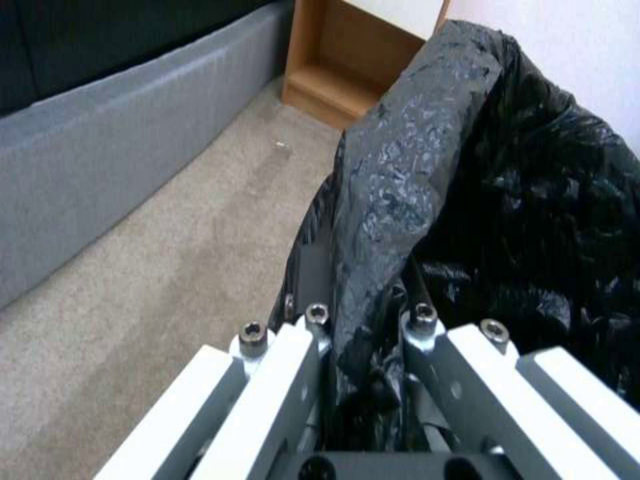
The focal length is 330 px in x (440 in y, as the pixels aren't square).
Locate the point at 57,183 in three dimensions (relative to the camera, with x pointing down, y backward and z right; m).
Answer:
(-0.057, -0.447, -0.363)

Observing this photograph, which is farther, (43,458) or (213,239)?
(213,239)

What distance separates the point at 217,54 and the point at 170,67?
0.14 meters

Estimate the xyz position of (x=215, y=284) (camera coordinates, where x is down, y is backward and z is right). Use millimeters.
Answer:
(59, -564, -180)

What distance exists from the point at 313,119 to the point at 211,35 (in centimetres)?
38.7

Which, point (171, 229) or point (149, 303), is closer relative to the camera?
point (149, 303)

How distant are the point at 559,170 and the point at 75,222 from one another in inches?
23.54

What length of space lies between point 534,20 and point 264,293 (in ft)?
3.56

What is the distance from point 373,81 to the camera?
3.893 feet

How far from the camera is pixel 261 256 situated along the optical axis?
2.073 ft

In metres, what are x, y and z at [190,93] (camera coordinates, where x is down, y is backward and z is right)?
(-0.221, -0.658, -0.262)

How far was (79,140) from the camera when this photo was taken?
1.501 ft

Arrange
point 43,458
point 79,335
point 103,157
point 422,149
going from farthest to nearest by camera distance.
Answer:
point 103,157 → point 79,335 → point 43,458 → point 422,149

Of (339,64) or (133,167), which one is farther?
(339,64)

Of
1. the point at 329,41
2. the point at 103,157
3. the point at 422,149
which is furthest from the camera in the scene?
the point at 329,41

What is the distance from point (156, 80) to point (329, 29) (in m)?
0.79

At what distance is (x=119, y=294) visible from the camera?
50.2 cm

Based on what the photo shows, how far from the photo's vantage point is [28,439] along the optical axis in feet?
1.21

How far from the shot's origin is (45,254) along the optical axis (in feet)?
1.52

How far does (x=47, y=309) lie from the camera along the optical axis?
45.9cm

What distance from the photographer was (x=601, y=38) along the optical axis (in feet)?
3.29

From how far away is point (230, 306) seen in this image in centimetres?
54.7

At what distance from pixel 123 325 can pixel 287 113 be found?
68.0 cm
